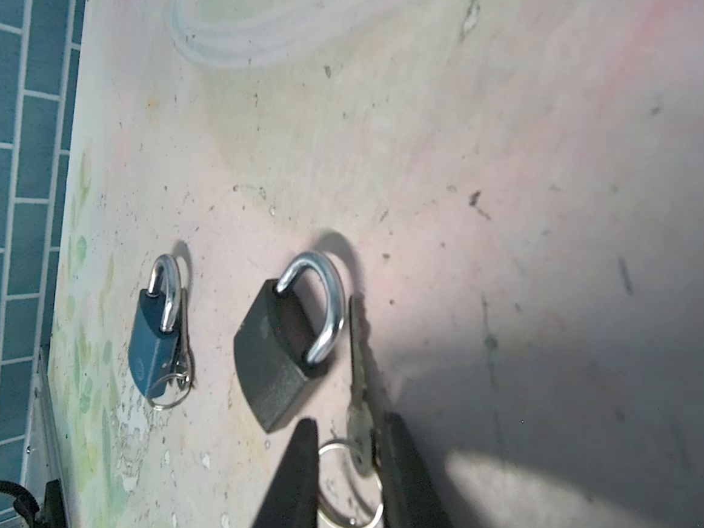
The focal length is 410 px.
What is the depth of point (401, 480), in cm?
7.3
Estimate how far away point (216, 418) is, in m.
0.167
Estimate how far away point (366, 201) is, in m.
0.108
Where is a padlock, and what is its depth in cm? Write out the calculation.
Location: (280, 351)
Edge pixels: (251, 409), (330, 260)
Size in pixels = √((330 - 251)² + (409 - 260)²) = 169 px
Physical size ≈ 5.0 cm
Depth = focal length · physical size / size in pixels = 410 · 5.0 / 169 = 12.1 cm
